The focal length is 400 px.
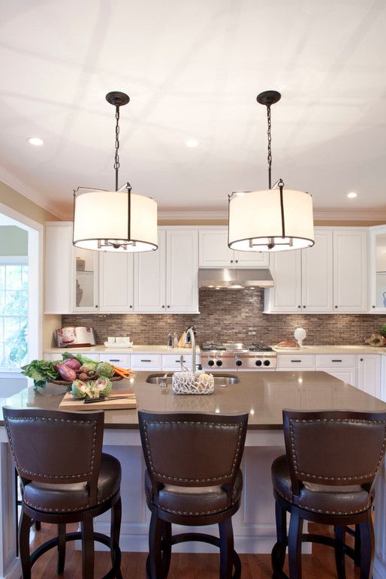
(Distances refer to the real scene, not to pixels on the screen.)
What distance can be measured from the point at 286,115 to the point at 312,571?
9.05 feet

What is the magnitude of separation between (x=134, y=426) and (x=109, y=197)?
1.12 meters

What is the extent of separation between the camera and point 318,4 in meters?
1.73

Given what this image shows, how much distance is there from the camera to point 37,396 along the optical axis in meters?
2.26

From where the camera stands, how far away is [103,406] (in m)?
1.96

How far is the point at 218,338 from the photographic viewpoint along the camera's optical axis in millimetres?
5419

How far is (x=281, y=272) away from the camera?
5.15 meters

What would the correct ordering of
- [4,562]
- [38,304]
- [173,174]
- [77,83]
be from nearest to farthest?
[4,562]
[77,83]
[173,174]
[38,304]

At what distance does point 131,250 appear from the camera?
2483 millimetres

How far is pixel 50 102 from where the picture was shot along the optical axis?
8.27 ft

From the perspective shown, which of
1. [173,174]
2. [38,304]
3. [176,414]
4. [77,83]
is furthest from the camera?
[38,304]

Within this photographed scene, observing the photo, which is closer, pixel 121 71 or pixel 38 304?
pixel 121 71

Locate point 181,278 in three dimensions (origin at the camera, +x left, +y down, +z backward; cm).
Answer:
(15, -13, -512)

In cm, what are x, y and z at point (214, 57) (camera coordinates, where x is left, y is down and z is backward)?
(-11, -119, -209)

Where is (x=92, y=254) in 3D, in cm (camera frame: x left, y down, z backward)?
(130, -44, -514)

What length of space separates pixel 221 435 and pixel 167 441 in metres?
0.22

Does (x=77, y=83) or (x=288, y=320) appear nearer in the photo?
(x=77, y=83)

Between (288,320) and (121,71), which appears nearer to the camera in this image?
(121,71)

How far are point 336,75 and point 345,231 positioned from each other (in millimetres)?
3209

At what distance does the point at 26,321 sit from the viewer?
600cm

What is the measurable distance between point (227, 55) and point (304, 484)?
210 cm

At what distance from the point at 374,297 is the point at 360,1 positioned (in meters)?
3.99

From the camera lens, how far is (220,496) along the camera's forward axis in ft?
5.33
